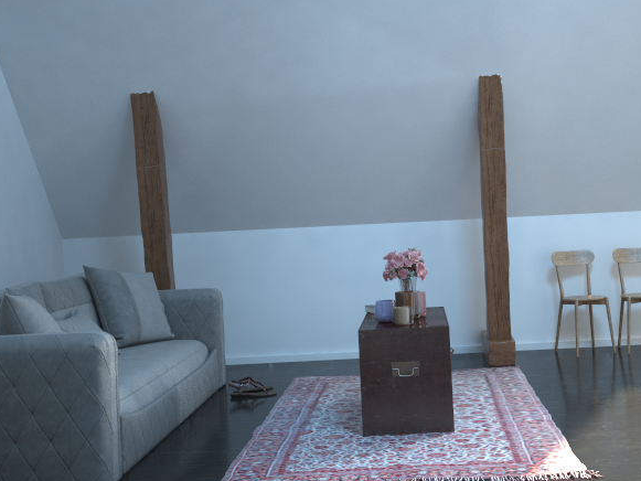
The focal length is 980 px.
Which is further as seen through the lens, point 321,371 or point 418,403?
point 321,371

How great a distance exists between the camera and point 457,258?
6.95 metres

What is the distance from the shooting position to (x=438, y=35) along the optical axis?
19.5 ft

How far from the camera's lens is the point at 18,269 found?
6.43 metres

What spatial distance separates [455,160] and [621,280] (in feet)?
4.74

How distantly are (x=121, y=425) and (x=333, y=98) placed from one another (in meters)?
2.83

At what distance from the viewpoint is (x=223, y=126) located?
6.48 meters

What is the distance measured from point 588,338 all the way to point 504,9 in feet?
8.18

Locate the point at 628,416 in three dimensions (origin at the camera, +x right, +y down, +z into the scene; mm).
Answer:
(1469, 843, 4613)

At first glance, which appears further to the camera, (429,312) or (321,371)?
(321,371)

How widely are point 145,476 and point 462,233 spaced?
3417 mm

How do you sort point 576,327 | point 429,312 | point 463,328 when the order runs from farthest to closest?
point 463,328
point 576,327
point 429,312

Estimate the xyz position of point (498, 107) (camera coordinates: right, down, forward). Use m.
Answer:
(1.13, -0.85, 6.14)

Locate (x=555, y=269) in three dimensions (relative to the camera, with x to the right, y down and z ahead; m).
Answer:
(1.67, 0.21, 6.88)

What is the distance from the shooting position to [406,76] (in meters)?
6.14

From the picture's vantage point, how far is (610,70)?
6032mm

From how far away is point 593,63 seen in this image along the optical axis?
600cm

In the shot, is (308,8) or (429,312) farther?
(308,8)

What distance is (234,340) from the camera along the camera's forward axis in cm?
712

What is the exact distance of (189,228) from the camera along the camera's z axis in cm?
710

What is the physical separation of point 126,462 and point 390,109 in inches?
119

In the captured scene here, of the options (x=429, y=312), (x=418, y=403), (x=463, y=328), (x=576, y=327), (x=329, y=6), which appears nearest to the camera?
(x=418, y=403)

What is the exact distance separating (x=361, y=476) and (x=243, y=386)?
1.97 meters
